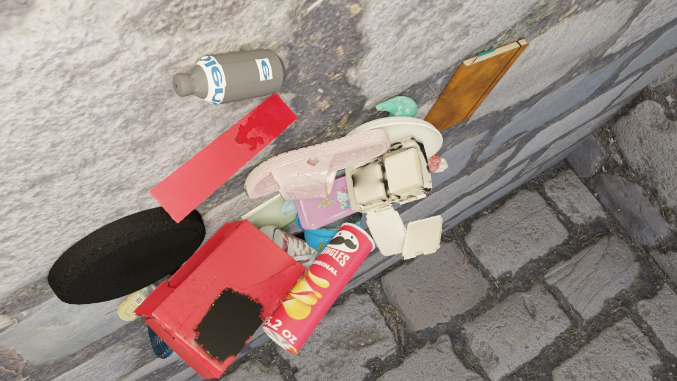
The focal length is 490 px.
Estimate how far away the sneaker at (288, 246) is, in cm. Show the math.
Edges: (264, 226), (311, 265)
Physical size parallel to the image plane ≈ 12.4 cm
Apparent size = sqrt((311 - 264)^2 + (265 - 226)^2) = 61 px
Distance from the camera = focal length * physical size / apparent size = 490 * 12.4 / 61 = 99.6 cm
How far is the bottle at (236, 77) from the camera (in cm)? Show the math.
Edges: (173, 83), (285, 70)
Physical size parallel to the image plane ≈ 10.9 cm
Apparent size = sqrt((285 - 173)^2 + (83 - 70)^2) = 113 px
Distance from the camera = focal length * physical size / apparent size = 490 * 10.9 / 113 = 47.3 cm
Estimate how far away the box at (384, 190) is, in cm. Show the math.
Edges: (396, 142), (425, 254)
Physical size parallel to the image plane ≈ 19.2 cm
Apparent size = sqrt((425 - 396)^2 + (254 - 142)^2) = 116 px
Distance from the camera = focal length * physical size / apparent size = 490 * 19.2 / 116 = 81.1 cm
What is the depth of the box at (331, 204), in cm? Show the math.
Edges: (296, 219), (349, 196)
Physical size parallel to the image plane ≈ 10.8 cm
Apparent size = sqrt((349 - 296)^2 + (219 - 196)^2) = 58 px
Distance from the camera = focal length * physical size / apparent size = 490 * 10.8 / 58 = 91.2 cm
